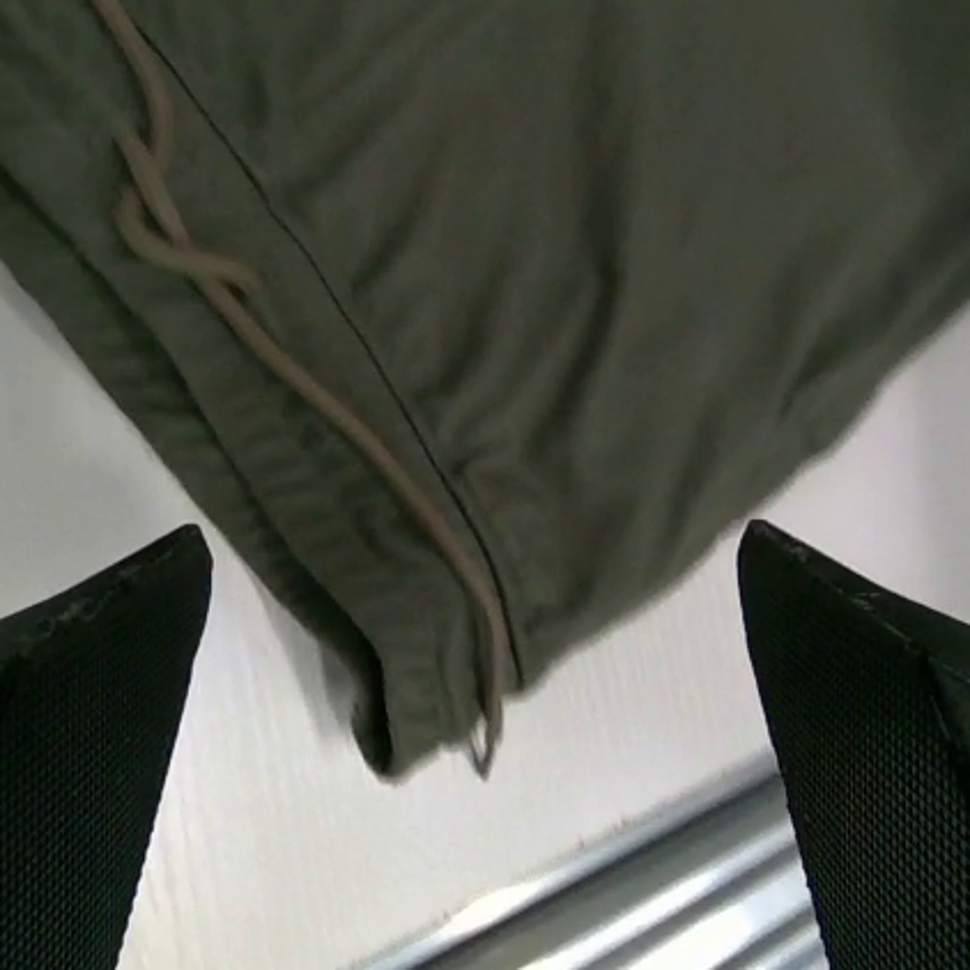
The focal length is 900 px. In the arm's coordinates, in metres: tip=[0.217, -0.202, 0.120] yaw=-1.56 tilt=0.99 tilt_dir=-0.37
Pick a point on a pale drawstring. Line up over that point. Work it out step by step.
Pale drawstring: at (159, 242)
Where the gripper would land: (285, 499)
Offset right in the image ≈ -0.032 m
Offset up in the image ≈ 0.062 m
Image right, in the arm's axes = (cos(yaw), sin(yaw)) = (cos(-1.56), sin(-1.56)) = (0.011, -1.000)
Image up, in the arm's axes = (-sin(yaw), cos(yaw)) = (1.000, 0.011)
Move = offset right × image right + offset up × image up = -0.032 × (0.011, -1.000) + 0.062 × (1.000, 0.011) = (0.062, 0.033) m
New position = tip + move = (0.217, -0.202) + (0.062, 0.033) = (0.279, -0.169) m
Length of the move = √(0.062² + 0.033²) = 0.070 m
Already lined up (within 0.02 m)? 0.070 ≥ 0.02, so no
